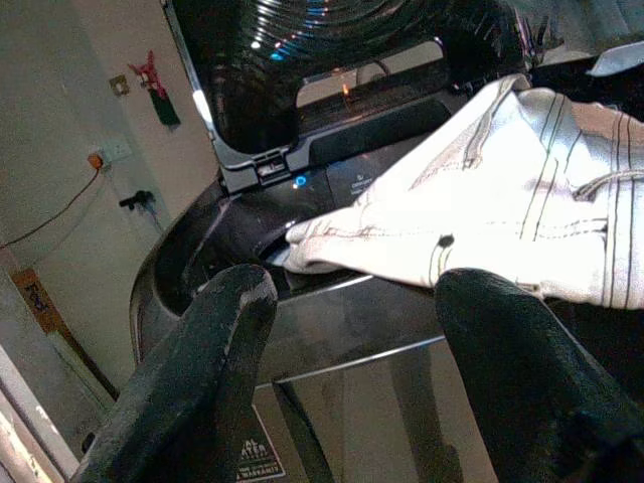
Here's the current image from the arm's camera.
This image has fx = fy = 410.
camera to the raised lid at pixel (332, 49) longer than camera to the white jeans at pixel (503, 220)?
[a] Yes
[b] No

[a]

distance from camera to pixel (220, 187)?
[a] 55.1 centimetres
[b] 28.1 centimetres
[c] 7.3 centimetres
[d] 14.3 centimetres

[a]

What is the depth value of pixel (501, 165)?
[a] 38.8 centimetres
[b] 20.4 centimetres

[b]

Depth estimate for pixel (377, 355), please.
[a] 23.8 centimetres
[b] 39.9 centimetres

[a]

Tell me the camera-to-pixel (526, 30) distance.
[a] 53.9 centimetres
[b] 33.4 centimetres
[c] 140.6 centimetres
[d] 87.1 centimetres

[a]

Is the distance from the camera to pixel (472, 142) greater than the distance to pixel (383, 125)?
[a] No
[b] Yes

[a]

